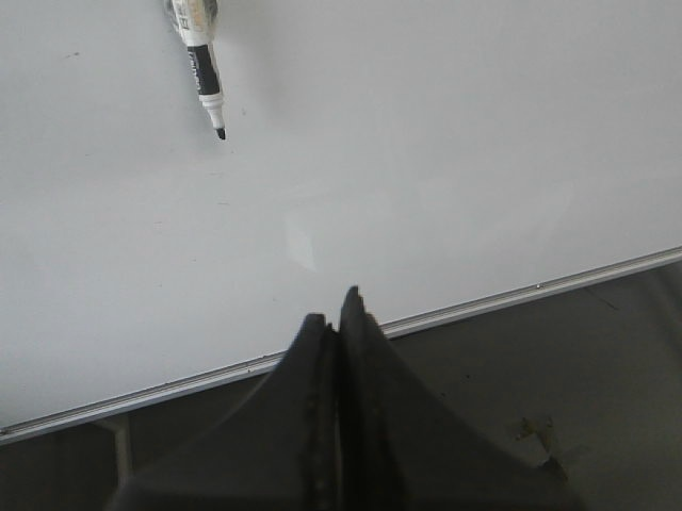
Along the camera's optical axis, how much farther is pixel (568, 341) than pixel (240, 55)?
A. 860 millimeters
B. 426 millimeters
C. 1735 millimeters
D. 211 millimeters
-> A
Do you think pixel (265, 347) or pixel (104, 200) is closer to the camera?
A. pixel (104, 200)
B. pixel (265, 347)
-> A
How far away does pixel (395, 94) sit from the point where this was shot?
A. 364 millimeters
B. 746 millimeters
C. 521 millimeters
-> A
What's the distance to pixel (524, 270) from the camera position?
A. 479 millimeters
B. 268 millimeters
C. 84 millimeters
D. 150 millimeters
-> A
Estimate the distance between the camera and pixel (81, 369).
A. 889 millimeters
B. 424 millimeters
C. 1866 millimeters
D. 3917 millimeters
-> B
